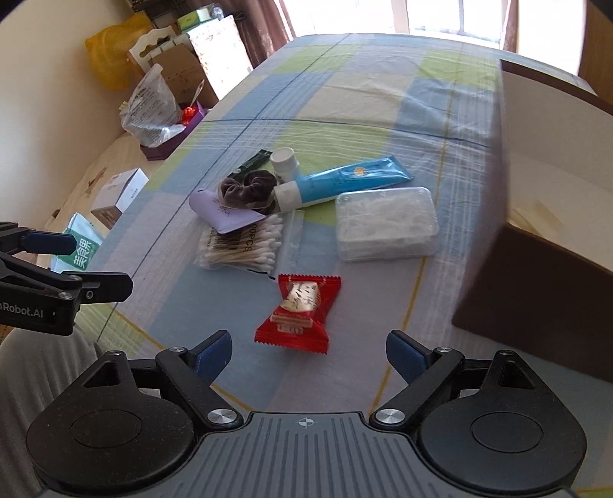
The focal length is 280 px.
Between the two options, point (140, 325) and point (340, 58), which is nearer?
point (140, 325)

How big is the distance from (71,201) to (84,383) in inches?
59.70

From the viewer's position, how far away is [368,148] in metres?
0.307

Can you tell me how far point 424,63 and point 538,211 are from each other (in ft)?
1.315

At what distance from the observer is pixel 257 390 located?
7.99 inches

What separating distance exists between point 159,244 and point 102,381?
0.269 meters

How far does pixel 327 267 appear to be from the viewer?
0.245 metres

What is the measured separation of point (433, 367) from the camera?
7.7 centimetres

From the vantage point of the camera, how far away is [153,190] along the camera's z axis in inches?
14.59

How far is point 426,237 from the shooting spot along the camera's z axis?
208mm

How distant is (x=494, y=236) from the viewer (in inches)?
4.10

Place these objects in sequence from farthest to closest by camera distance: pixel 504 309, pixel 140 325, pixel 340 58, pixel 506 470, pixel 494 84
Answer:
pixel 340 58
pixel 494 84
pixel 140 325
pixel 504 309
pixel 506 470

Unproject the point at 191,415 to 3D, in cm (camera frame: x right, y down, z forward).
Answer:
(-2.8, 3.7, 6.0)

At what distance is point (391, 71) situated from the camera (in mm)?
395

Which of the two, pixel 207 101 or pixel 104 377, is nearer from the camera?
pixel 104 377

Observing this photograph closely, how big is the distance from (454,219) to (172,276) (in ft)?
0.935

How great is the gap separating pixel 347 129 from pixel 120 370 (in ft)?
1.160

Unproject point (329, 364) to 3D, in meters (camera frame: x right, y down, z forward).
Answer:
(0.020, 0.074, 0.204)

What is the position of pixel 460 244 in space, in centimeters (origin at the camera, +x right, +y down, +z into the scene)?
(13.7, -1.8, 22.2)

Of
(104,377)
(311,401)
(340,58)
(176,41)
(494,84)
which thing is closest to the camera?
(104,377)

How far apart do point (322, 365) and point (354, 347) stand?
0.028 m

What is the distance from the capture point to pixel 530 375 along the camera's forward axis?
0.206 feet

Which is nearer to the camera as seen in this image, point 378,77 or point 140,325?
point 140,325
